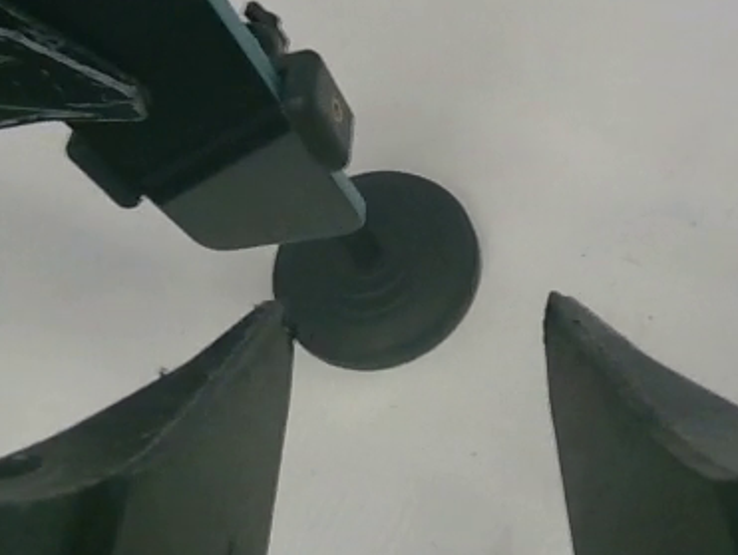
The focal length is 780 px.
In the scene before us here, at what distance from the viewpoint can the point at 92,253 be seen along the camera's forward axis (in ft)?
1.556

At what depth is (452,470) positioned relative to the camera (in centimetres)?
35.7

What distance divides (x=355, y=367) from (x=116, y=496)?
0.322 metres

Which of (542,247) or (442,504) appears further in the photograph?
(542,247)

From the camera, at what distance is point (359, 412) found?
38.2cm

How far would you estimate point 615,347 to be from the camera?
0.113 meters

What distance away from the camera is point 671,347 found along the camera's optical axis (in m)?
0.352

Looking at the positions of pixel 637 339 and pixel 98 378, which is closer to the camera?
pixel 637 339

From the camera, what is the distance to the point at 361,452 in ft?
1.225

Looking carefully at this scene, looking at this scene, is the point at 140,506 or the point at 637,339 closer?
the point at 140,506

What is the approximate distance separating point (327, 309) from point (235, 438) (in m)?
0.288

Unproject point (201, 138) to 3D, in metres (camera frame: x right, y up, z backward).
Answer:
(-0.053, 0.044, -0.248)

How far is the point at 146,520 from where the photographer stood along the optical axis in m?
0.076

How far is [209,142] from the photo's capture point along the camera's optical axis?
249mm

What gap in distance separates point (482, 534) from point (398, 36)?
0.993 ft

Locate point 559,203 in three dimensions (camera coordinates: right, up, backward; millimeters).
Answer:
(101, 39, -401)

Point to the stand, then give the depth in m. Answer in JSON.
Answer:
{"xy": [378, 273], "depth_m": 0.397}

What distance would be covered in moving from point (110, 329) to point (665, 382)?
393 mm
